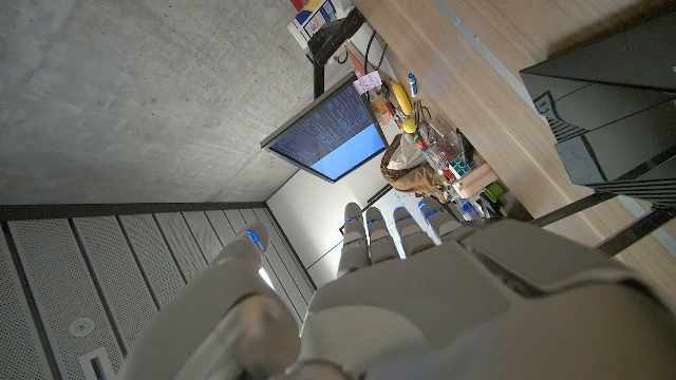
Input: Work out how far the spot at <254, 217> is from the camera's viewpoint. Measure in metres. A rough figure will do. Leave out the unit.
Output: 2.38
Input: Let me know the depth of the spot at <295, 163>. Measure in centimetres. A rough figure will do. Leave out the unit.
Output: 96
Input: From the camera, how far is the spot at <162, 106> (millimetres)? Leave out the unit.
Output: 1099
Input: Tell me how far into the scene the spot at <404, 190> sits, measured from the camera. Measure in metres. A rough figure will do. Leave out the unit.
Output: 1.42
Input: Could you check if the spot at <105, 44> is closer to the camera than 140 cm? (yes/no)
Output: Yes
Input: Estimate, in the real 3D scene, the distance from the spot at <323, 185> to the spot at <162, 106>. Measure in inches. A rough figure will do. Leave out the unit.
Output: 63
